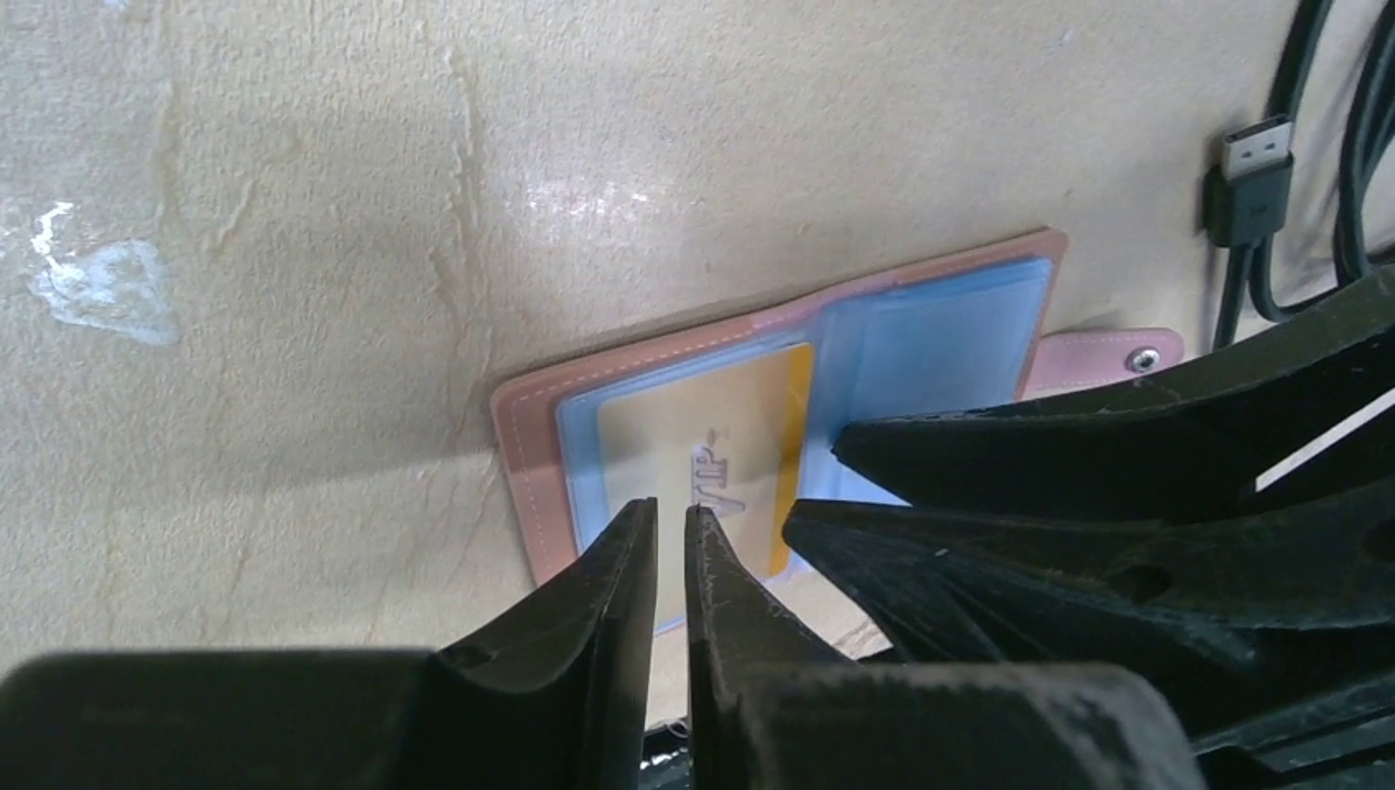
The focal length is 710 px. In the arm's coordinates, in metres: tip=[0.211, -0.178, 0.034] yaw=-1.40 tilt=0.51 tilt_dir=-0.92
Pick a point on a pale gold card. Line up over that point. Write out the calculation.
Pale gold card: at (699, 435)
Going straight down, the gripper lands at: (629, 454)
Gap right in the picture ≈ 0.017 m
Gap up in the picture ≈ 0.001 m
Picture right, in the arm's axes = (cos(yaw), sin(yaw)) = (cos(-1.40), sin(-1.40)) = (0.170, -0.985)
Picture up, in the arm's axes = (-sin(yaw), cos(yaw)) = (0.985, 0.170)
Move = gap right · picture right + gap up · picture up = 0.017 · (0.170, -0.985) + 0.001 · (0.985, 0.170) = (0.004, -0.017) m
New position = tip + move = (0.211, -0.178) + (0.004, -0.017) = (0.215, -0.195) m
Distance to move = √(0.004² + (-0.017)²) = 0.017 m
Lined up before moving (within 0.02 m)? 0.017 < 0.02, so yes
